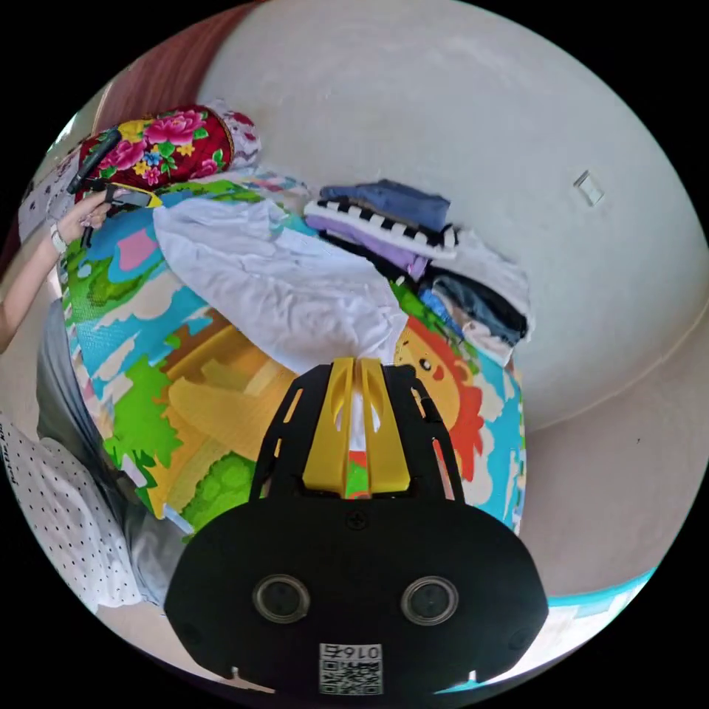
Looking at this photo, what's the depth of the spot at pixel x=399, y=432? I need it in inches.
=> It's roughly 2.9 in from the lens.
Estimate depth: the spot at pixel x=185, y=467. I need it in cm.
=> It's 14.4 cm away.
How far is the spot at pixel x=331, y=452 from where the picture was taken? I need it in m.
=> Approximately 0.068 m.
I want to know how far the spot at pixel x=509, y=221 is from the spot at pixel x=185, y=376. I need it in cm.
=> I'd say 82.7 cm.
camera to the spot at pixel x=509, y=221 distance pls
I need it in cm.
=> I'd estimate 44.0 cm.
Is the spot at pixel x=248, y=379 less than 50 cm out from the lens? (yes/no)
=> yes
